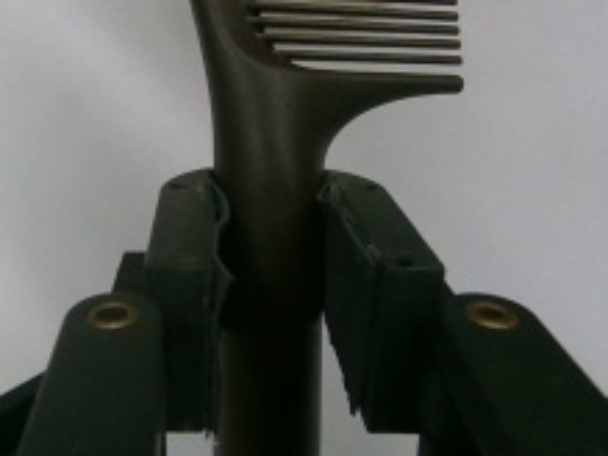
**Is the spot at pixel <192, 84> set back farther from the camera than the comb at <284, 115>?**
Yes.

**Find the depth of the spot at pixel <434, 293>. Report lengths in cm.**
7.0

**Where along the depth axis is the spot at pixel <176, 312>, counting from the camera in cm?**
6.7

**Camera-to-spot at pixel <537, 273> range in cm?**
20.3

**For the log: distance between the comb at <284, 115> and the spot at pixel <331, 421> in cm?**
11.5

